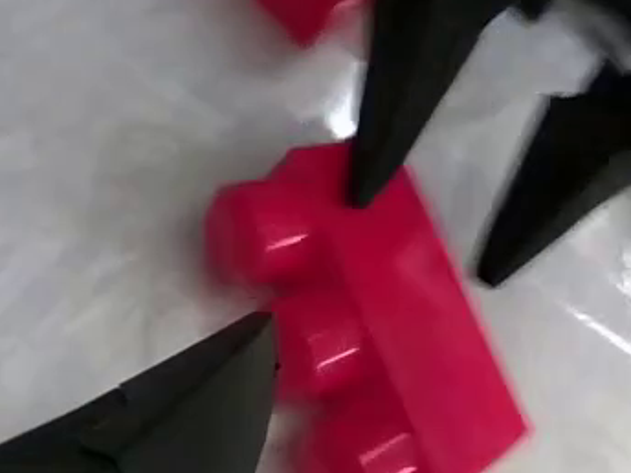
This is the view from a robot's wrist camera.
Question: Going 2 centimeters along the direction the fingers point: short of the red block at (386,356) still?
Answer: yes

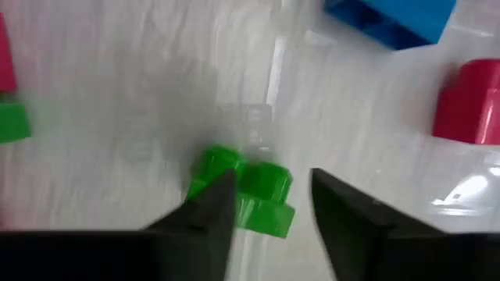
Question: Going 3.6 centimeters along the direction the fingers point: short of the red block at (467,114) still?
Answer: yes

